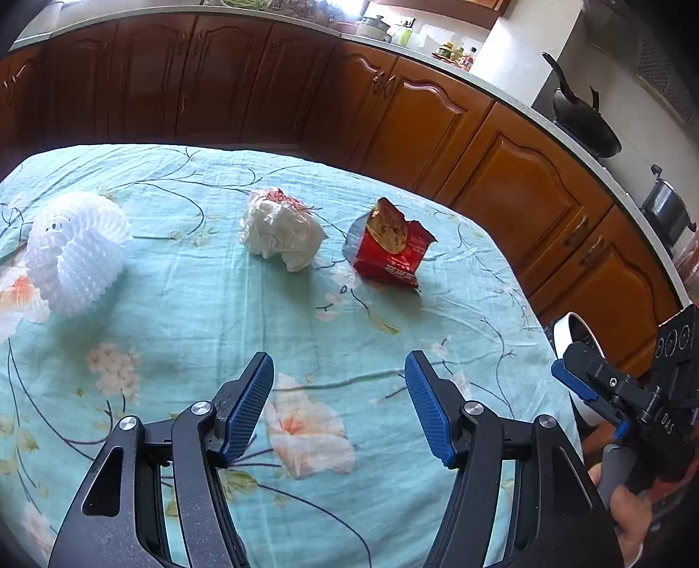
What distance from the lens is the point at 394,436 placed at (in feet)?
0.49

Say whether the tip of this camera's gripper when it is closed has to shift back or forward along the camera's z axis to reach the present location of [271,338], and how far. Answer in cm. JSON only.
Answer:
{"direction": "forward", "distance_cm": 3.6}

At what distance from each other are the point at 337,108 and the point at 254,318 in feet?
4.08

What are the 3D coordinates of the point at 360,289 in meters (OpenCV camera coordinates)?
(0.020, 0.001, 0.223)

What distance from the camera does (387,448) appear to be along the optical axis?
144 mm

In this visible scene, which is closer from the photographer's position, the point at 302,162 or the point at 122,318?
the point at 122,318

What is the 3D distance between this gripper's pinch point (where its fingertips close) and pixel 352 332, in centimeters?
6.3

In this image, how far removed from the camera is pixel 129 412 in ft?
0.34

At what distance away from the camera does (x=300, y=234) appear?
0.18 meters

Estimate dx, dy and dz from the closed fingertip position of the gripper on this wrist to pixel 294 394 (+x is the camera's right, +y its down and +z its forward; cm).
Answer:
(-2.4, 2.8, 1.8)

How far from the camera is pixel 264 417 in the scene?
134 mm

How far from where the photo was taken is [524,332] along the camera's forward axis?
10.84 inches

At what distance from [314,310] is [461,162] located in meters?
0.78

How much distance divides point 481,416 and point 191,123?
138.7cm

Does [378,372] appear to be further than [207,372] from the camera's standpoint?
Yes

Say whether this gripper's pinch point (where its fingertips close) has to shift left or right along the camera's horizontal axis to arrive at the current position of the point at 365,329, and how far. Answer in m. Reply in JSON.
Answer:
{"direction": "right", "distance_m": 0.022}

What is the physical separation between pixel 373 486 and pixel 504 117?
2.849 feet

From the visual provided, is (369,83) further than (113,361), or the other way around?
(369,83)

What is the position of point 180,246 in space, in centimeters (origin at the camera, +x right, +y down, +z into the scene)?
(-12.1, -3.2, 18.3)

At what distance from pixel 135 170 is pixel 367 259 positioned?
10.56 inches

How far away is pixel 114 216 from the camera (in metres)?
0.13

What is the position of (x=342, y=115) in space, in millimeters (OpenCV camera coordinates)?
(27, -787, 1058)

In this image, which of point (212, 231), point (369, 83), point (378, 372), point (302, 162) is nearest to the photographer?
point (378, 372)

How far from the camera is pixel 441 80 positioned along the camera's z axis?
0.65m

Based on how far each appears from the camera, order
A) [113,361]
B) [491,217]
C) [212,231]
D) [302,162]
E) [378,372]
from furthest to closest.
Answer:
[491,217], [302,162], [212,231], [378,372], [113,361]

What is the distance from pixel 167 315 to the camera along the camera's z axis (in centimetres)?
14.7

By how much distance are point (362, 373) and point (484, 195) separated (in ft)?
2.46
